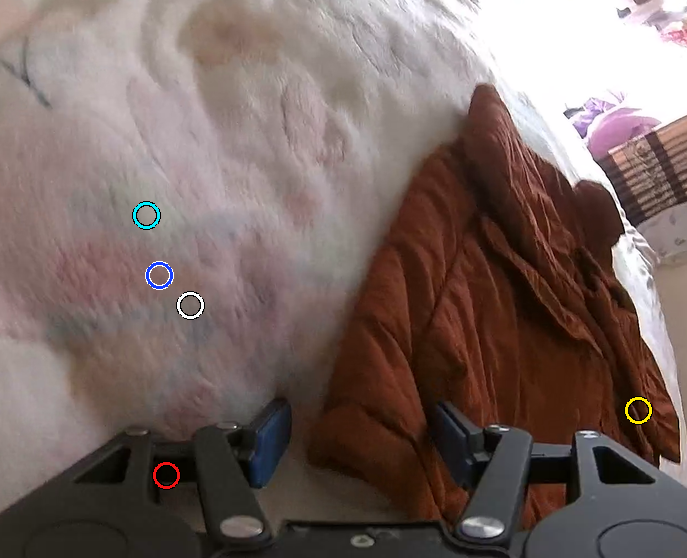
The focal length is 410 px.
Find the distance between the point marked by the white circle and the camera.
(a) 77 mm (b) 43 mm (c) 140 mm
c

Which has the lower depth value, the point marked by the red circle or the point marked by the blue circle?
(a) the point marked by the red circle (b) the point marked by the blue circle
a

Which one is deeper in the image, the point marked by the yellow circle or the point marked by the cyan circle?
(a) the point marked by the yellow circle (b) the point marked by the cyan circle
a

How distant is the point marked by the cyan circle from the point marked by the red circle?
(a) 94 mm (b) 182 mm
a

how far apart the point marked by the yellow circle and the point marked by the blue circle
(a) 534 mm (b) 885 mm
a

